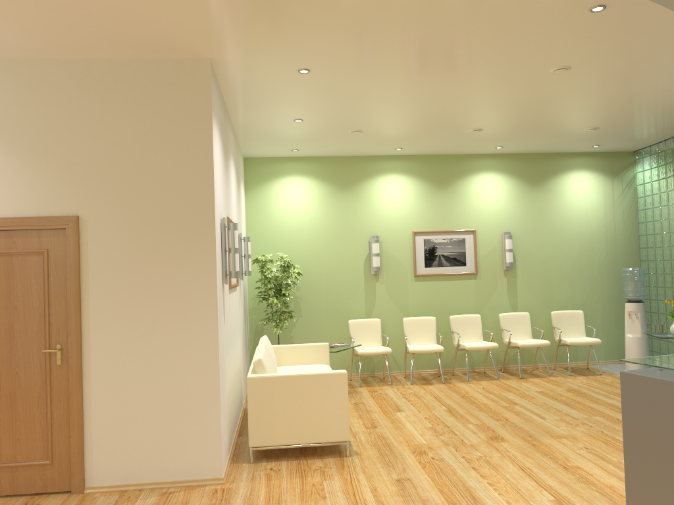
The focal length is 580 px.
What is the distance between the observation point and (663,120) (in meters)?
7.25

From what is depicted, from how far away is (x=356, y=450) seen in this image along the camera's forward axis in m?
5.27

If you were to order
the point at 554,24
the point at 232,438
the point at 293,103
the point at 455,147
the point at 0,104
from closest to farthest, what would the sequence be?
the point at 554,24 < the point at 0,104 < the point at 232,438 < the point at 293,103 < the point at 455,147

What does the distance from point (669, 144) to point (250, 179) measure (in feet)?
20.0

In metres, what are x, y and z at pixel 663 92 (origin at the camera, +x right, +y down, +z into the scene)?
(3.38, -1.66, 6.04)

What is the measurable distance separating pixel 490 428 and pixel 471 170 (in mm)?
4459

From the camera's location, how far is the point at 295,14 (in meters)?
3.90

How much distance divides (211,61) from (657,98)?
471 cm

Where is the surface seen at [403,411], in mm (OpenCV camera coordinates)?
(758, 1803, 6619)

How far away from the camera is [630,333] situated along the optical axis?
27.3 ft

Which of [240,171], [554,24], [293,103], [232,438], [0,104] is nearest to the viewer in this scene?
[554,24]

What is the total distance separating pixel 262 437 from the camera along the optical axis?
5004mm

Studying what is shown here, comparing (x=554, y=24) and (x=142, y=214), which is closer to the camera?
(x=554, y=24)

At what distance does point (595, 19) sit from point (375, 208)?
5.00 meters

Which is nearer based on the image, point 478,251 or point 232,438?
point 232,438

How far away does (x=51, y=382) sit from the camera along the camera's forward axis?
14.6ft

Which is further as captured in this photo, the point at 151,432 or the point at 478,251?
the point at 478,251

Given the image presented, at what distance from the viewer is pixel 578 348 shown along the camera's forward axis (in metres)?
9.12

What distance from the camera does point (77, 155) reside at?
14.8 ft

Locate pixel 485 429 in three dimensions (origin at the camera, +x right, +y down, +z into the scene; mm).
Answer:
(1474, 1755, 5797)

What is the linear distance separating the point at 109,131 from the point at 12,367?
1.95m

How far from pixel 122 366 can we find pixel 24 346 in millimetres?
741

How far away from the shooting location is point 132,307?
4524 millimetres
